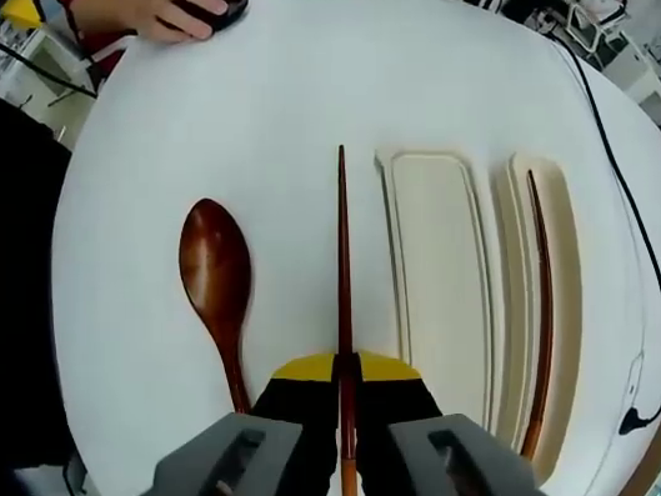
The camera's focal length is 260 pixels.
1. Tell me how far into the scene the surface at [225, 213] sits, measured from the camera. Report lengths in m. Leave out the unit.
0.121
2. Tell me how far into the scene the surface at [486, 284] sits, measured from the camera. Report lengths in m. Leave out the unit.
0.127
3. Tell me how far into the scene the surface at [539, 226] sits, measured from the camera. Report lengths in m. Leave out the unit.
0.130
